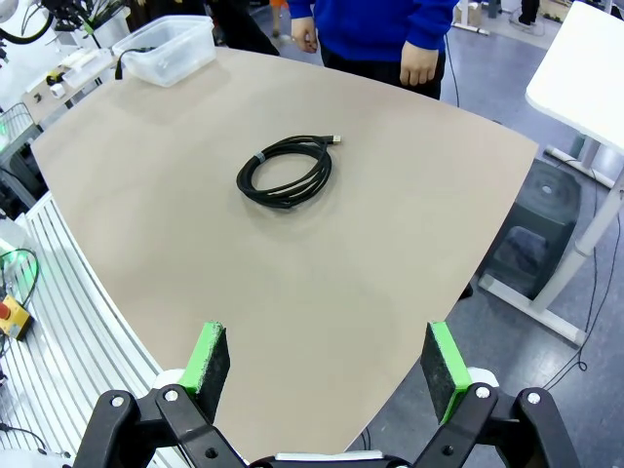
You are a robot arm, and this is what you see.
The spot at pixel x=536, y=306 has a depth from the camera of 109.4cm.
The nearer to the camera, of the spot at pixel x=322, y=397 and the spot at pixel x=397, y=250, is the spot at pixel x=322, y=397.
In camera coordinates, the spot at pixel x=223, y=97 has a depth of 69.1cm.
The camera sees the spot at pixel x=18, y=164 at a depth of 172.4cm.
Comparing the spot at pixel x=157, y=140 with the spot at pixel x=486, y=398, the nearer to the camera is the spot at pixel x=486, y=398.
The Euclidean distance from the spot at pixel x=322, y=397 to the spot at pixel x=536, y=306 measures 111.4cm.
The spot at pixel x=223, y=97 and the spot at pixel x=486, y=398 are 73.8cm apart.
